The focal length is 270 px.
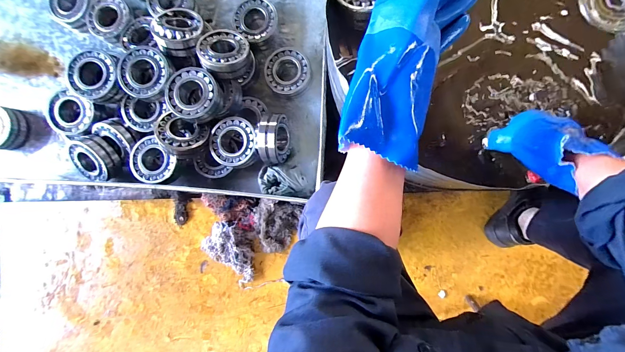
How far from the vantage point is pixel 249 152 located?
0.610 meters

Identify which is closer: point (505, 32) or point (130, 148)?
point (505, 32)

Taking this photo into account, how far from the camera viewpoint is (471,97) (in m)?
0.474

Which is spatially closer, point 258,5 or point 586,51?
point 586,51

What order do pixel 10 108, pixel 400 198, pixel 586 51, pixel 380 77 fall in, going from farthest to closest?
pixel 10 108 → pixel 586 51 → pixel 400 198 → pixel 380 77

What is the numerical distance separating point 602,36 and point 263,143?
2.146ft

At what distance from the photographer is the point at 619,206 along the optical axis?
0.275 metres

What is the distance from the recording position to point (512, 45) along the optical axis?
18.62 inches

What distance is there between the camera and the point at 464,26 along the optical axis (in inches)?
12.14

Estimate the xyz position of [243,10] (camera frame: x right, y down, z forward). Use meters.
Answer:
(-0.165, -0.397, 0.645)

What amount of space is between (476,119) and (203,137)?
0.555 metres

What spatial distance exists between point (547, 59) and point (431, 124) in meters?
0.223

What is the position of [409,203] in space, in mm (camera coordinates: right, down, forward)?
(281, 81, 782)

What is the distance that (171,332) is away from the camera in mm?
862

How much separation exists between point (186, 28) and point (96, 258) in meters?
0.840

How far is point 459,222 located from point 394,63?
0.689 m

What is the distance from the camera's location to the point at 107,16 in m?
0.649

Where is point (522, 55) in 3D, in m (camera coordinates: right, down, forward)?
(0.370, -0.213, 0.474)

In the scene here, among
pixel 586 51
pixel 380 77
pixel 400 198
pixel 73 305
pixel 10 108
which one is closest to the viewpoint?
pixel 380 77

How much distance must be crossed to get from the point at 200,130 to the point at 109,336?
2.821 ft

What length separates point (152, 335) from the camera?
88.9 centimetres

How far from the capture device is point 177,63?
0.610 meters

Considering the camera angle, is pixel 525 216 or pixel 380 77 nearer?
pixel 380 77
